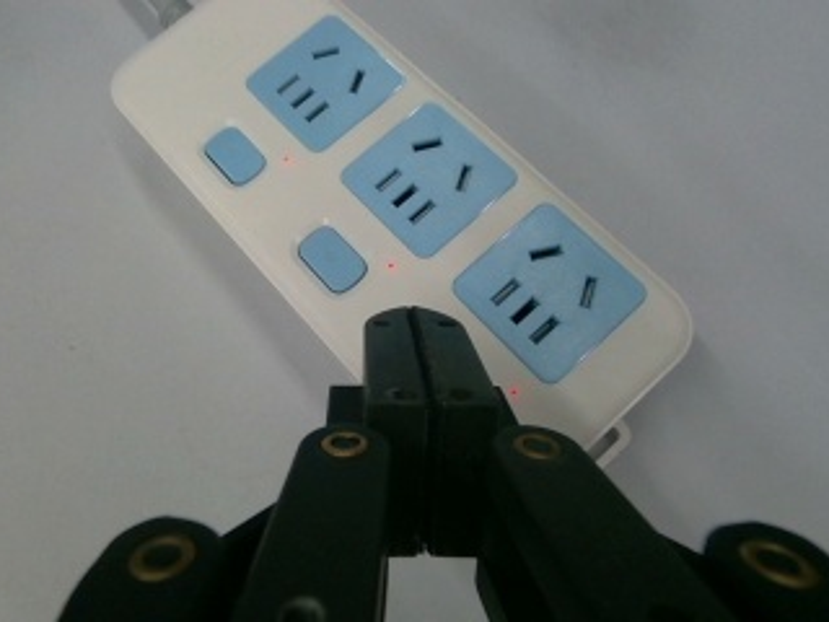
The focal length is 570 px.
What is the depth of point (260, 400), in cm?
16.5
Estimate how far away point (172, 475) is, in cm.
16.2
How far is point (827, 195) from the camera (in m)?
0.16
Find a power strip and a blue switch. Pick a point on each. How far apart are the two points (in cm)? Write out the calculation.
Power strip: pixel (384, 208), depth ≈ 14.5 cm
Blue switch: pixel (231, 151), depth ≈ 15.6 cm
Offset across the image ≈ 4.5 cm
Depth offset = 15.6 - 14.5 = 1.1 cm
Distance = sqrt(offset across the image^2 + depth offset^2) = sqrt(4.5^2 + 1.1^2) = 4.6 cm
